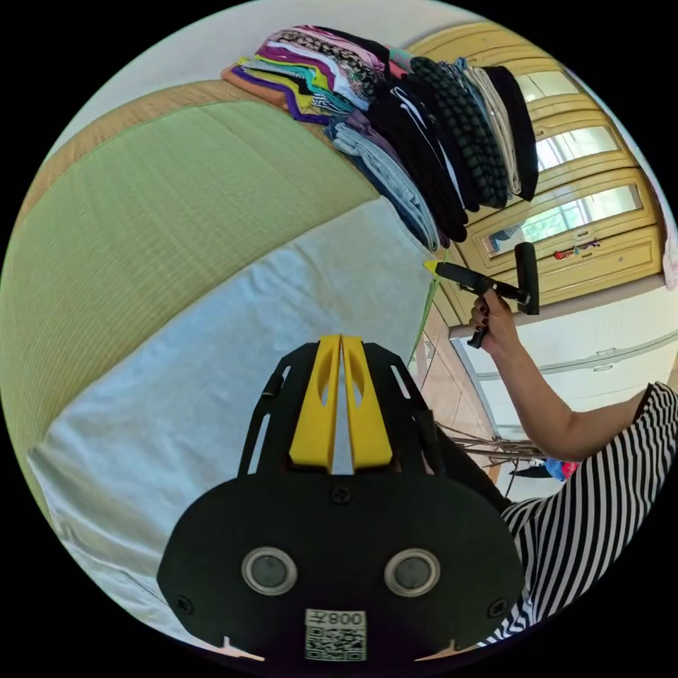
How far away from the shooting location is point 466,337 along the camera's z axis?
1543 millimetres

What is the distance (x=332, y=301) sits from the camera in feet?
0.838

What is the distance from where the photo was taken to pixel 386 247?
35.2 cm

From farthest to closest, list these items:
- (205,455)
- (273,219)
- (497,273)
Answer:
(497,273) → (273,219) → (205,455)

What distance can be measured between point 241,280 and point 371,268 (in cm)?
20.5

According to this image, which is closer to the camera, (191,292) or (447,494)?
(447,494)

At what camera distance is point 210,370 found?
0.165m

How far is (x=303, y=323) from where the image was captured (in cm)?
22.7

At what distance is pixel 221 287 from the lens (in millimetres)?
182

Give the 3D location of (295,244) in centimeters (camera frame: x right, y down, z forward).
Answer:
(-6.4, -13.4, 23.8)

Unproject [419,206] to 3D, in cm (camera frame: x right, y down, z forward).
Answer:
(19.1, -34.7, 40.4)

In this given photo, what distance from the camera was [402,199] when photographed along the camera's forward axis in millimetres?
401

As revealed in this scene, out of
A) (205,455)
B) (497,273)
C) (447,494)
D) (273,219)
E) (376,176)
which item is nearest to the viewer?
(447,494)

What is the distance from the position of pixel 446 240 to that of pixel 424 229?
75 millimetres

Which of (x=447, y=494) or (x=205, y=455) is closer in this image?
(x=447, y=494)

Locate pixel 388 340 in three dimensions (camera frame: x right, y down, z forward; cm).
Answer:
(6.9, -0.7, 30.0)

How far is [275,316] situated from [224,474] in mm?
175

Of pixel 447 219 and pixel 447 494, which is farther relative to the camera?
pixel 447 219

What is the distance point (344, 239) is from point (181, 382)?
0.969 feet

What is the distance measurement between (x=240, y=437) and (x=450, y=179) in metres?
0.635

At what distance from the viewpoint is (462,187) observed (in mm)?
337

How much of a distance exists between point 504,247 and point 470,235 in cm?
24.5

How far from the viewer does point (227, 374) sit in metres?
0.173
